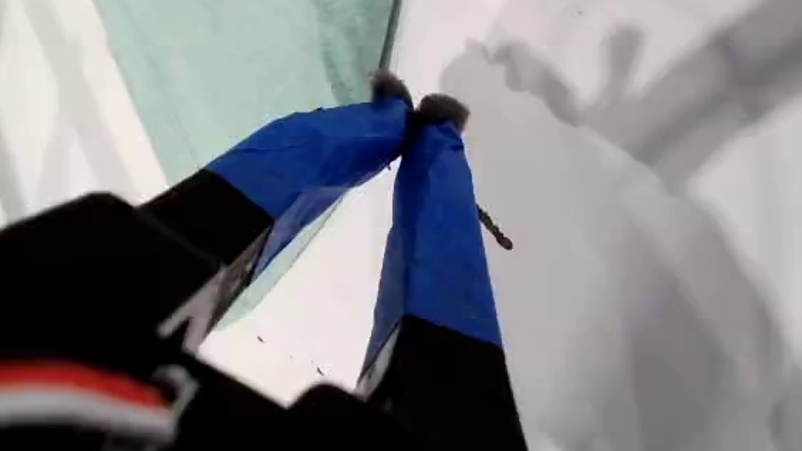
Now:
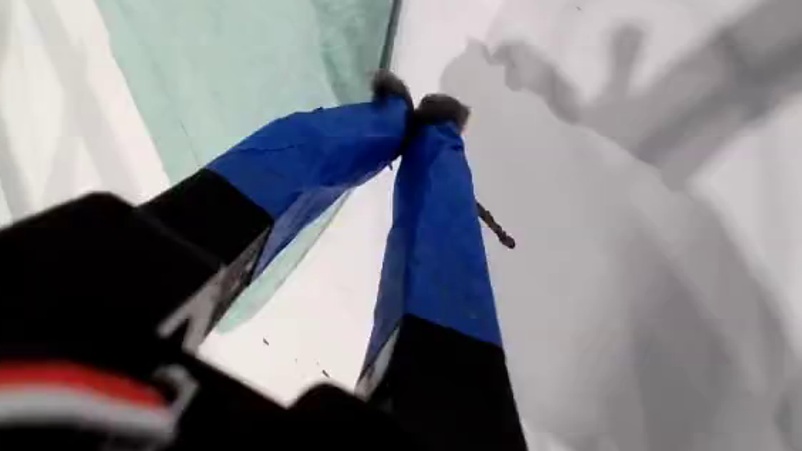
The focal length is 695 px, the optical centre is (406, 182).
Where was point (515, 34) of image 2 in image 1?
[515, 36]
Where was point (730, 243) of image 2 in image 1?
[727, 247]
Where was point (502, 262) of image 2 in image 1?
[500, 263]
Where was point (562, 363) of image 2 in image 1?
[557, 364]
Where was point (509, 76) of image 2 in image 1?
[509, 76]
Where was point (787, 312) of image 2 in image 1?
[782, 316]
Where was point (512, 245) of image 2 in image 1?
[509, 246]
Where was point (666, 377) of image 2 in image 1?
[661, 380]
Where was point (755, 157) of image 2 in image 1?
[753, 161]
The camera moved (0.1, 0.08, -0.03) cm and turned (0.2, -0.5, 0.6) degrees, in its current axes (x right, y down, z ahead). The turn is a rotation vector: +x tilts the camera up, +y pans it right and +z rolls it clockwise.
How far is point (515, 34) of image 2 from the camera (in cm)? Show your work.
In image 1: (515, 36)
Lens distortion: small
With the camera's turn undone = (515, 36) rotated by (-0.2, 0.5, -0.6) degrees = (520, 37)
Parallax in x = 520 - 515 = 5 px, too small to triangulate
Depth: about 20.9 cm
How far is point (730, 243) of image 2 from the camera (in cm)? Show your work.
In image 1: (727, 247)
Lens distortion: small
With the camera's turn undone = (727, 247) rotated by (-0.2, 0.5, -0.6) degrees = (735, 246)
Parallax in x = 735 - 730 = 5 px, too small to triangulate
Depth: about 17.4 cm
